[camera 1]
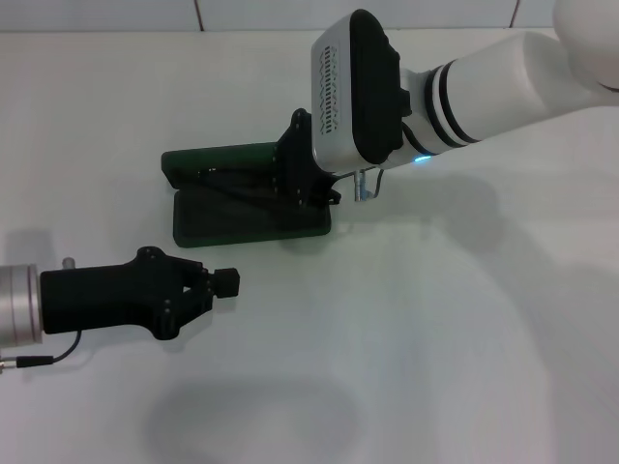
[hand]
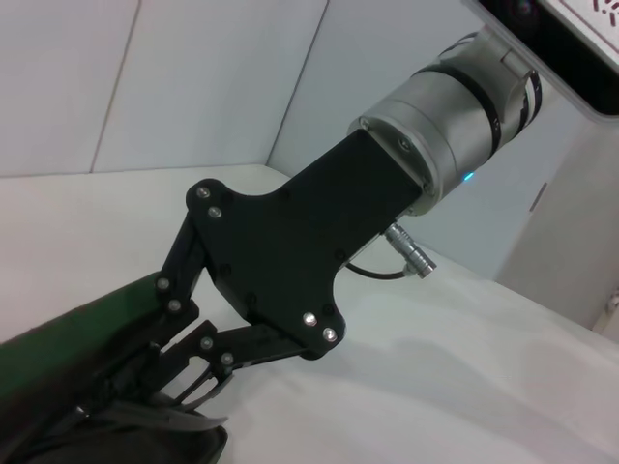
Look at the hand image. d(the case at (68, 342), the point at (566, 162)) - 0.748 meters.
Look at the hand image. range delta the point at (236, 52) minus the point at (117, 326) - 0.497 meters.
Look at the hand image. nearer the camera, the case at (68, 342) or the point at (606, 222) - The case at (68, 342).
